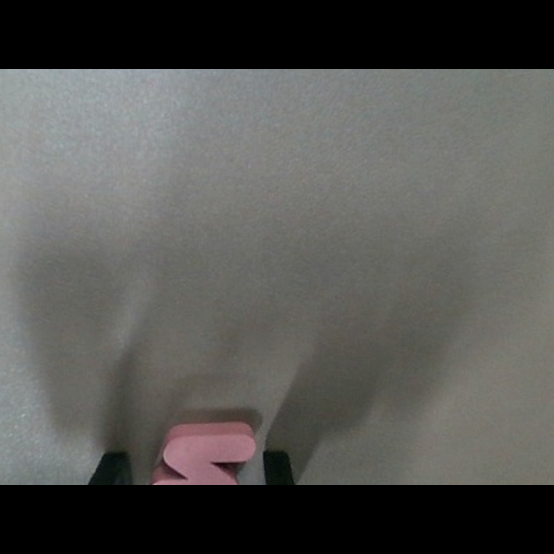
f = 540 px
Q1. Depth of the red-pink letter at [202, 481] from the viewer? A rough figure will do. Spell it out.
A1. Fifteen centimetres.

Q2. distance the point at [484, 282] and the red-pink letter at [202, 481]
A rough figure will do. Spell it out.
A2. Ten centimetres.

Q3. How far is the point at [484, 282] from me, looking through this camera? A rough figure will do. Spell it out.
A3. Sixteen centimetres.

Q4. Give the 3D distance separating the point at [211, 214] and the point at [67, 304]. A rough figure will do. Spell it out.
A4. Five centimetres.

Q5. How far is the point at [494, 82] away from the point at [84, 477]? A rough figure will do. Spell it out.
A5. Sixteen centimetres.

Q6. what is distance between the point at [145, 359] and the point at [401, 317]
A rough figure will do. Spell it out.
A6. Seven centimetres.

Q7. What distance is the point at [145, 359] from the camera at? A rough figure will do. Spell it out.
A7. Fifteen centimetres.

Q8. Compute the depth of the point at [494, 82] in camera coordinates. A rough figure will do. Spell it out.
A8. Fourteen centimetres.

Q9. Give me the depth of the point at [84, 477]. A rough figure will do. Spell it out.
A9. Fifteen centimetres.

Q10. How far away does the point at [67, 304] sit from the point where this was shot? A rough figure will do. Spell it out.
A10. Fourteen centimetres.

